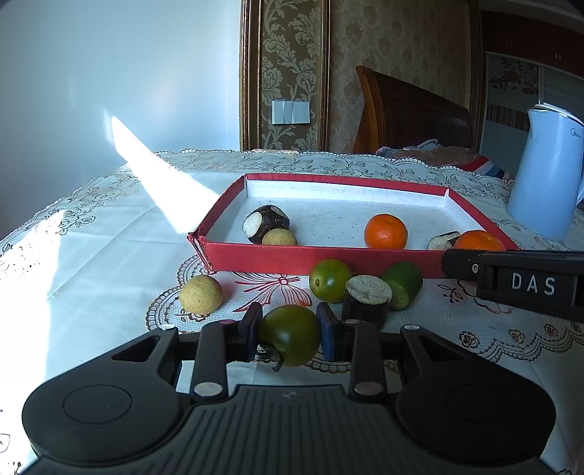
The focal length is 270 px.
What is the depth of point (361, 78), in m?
1.110
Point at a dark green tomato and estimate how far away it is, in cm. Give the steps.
Pixel: (291, 329)
Edges: (268, 312), (315, 353)
Apparent size = √((315 − 268)² + (353 − 312)²) = 62 px
Physical size ≈ 3.0 cm
Distance = focal length × physical size / apparent size = 270 × 3.0 / 62 = 13.1 cm
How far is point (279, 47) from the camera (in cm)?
80.0
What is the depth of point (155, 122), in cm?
74.7
